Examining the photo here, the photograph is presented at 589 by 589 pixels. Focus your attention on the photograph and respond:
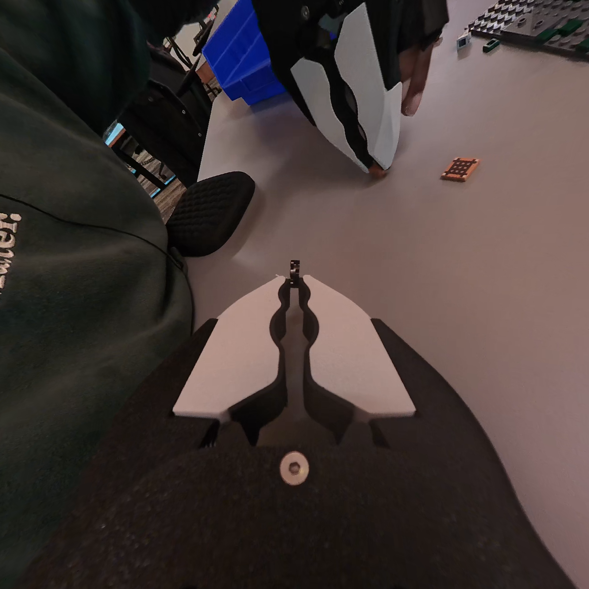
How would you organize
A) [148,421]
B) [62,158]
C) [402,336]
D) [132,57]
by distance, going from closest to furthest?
[148,421]
[402,336]
[62,158]
[132,57]

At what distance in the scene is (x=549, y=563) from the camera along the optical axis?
0.136 ft

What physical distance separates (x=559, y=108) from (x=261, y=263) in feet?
0.75

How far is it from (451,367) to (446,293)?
0.133ft

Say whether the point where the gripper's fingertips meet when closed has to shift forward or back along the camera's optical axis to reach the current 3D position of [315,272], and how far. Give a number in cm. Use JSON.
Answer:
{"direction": "forward", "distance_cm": 5.5}

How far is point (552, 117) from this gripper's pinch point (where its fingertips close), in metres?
0.18

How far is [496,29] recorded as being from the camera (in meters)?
0.20

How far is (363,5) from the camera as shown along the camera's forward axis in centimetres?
12.6

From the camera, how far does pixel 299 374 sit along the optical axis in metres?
0.17

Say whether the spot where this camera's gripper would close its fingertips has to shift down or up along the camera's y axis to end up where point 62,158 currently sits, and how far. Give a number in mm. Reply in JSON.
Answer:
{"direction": "up", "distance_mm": 113}

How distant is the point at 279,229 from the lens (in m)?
0.25

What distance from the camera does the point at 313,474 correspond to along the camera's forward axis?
0.05 m

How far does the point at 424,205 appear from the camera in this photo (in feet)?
0.56

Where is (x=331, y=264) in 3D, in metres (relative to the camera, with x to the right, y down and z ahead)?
(0.029, -0.024, 0.193)

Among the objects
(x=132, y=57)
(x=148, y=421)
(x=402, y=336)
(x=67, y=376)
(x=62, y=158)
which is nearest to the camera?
(x=148, y=421)

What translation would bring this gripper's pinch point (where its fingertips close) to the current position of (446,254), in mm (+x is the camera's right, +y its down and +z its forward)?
(90, -15, 3)

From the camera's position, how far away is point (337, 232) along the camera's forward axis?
8.07 inches

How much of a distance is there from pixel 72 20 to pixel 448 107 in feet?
1.15

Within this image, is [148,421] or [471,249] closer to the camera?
[148,421]

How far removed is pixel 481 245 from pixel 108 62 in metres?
0.39

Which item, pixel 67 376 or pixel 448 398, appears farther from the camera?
pixel 67 376

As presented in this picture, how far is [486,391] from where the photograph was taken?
11.1 centimetres

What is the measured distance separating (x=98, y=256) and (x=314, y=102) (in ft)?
0.72

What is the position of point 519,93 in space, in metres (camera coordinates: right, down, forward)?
(0.152, -0.136, 0.167)

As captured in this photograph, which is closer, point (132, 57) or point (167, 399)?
point (167, 399)

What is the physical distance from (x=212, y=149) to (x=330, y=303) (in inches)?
20.24

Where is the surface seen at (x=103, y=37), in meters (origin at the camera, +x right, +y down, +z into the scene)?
(-0.192, -0.258, 0.248)
